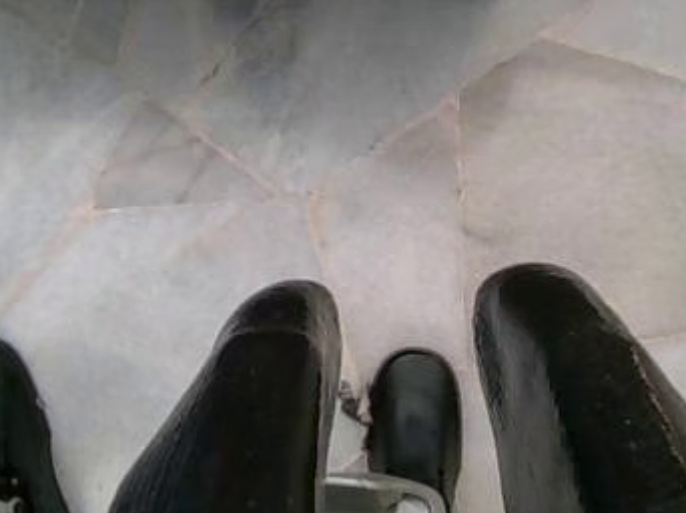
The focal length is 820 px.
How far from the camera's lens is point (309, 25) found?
2.198 feet

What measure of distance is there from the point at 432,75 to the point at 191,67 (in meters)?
0.200

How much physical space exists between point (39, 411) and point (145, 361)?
0.092m

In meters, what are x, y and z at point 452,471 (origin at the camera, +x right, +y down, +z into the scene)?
(0.081, 0.161, 0.612)

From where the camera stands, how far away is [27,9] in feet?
2.212

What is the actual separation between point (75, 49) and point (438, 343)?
387 mm

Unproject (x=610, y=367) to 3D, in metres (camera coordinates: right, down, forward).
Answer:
(0.024, 0.010, 0.073)

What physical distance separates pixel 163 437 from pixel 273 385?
1.1 cm

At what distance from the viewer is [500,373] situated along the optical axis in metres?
0.093

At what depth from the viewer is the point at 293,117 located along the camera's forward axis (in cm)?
66.5

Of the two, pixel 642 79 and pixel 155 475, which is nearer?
pixel 155 475

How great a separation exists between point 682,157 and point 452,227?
19.9cm

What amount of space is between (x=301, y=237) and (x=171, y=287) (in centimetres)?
11.3

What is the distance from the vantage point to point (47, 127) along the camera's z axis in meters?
0.667

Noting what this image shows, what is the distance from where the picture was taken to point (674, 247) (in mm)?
654

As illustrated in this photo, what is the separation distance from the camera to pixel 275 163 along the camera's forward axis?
0.662 meters

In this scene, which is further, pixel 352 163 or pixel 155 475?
pixel 352 163

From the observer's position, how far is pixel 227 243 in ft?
2.160

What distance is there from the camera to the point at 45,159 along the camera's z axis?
0.665m

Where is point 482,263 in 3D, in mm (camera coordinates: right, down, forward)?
(111, 5, 653)
